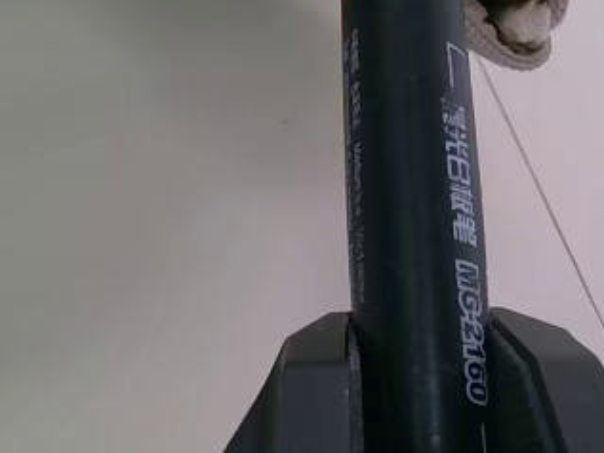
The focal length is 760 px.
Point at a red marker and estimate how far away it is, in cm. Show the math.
Pixel: (420, 288)
Opposite edges: (350, 275), (484, 268)
Size in the image = √((484 − 350)² + (275 − 268)²) = 134 px
Physical size ≈ 1.6 cm
Distance from the camera = focal length × physical size ÷ size in the image = 760 × 1.6 ÷ 134 = 9.1 cm
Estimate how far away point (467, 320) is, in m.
0.09
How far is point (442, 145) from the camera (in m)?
0.10
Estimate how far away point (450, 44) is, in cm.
10.1
